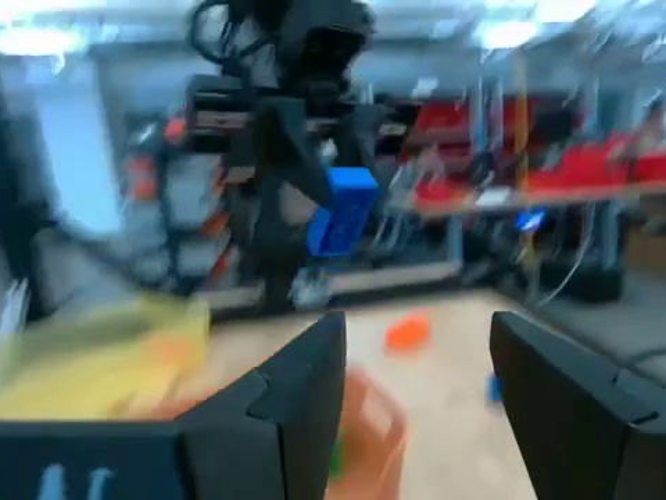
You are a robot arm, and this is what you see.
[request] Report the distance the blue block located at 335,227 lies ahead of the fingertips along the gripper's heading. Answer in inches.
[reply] Roughly 7.7 inches.
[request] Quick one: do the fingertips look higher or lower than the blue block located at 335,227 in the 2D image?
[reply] Lower.
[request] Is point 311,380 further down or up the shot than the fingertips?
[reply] Down.
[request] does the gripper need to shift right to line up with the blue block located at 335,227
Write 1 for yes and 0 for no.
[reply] 0
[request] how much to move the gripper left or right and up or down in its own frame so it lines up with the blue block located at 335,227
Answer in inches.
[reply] Left: 1.5 inches; down: 1.4 inches.
